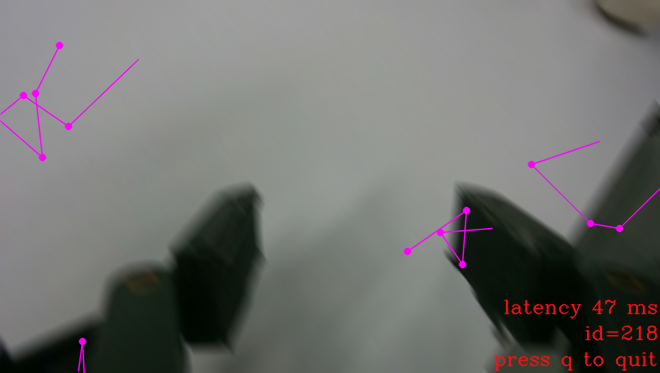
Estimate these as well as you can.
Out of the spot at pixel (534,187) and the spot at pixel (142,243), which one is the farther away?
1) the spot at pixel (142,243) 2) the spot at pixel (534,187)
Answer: 2)
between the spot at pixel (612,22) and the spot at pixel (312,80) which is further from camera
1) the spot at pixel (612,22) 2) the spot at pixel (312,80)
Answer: 1)
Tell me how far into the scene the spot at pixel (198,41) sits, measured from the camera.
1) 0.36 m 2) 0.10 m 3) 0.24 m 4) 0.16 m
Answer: 4)
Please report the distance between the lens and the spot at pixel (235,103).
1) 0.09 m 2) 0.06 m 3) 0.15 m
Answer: 3)
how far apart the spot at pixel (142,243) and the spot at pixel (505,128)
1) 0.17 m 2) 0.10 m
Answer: 1)
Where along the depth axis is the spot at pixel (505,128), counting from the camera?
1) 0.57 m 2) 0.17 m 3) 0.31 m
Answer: 2)
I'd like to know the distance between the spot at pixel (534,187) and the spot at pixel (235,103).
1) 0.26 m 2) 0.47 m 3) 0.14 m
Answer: 3)
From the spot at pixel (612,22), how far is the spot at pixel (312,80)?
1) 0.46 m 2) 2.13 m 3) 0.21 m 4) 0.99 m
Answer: 3)
